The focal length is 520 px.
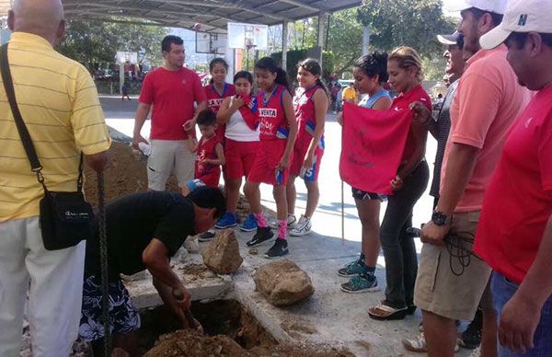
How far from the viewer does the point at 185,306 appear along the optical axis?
3.27m

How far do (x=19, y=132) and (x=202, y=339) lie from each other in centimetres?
163

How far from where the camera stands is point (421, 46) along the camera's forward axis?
30.4 m

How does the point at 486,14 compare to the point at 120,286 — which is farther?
the point at 120,286

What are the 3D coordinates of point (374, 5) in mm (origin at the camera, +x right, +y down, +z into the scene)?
(5605, -9777, 29484)

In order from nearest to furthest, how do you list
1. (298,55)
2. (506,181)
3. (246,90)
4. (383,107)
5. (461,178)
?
(506,181), (461,178), (383,107), (246,90), (298,55)

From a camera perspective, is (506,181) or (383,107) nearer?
(506,181)

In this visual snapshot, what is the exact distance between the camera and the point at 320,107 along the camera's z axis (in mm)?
5109

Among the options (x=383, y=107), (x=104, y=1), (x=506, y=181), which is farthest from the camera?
(x=104, y=1)

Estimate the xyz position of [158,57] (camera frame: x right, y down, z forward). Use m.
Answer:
(-12.29, -12.67, 54.50)

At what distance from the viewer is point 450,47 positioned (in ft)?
9.96

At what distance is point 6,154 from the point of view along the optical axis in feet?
7.66

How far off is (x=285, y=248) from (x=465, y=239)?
2691 millimetres

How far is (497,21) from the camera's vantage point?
2.47 meters

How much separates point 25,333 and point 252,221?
9.16 ft

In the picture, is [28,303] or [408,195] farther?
[408,195]

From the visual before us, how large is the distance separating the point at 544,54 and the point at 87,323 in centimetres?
276

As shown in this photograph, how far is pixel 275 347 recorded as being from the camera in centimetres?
329

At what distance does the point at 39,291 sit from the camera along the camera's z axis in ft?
7.92

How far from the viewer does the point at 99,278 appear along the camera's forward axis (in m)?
3.11

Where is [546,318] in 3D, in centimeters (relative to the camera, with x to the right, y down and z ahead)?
(88, 46, 169)

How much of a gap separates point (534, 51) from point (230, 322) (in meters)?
3.25

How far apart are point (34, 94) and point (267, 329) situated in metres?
2.30
